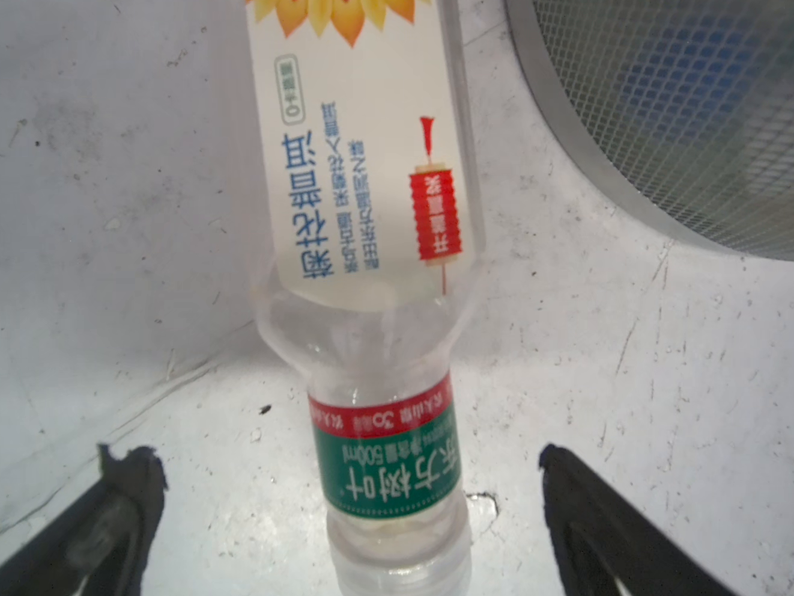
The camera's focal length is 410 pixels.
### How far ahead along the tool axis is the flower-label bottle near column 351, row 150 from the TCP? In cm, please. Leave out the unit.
1.9

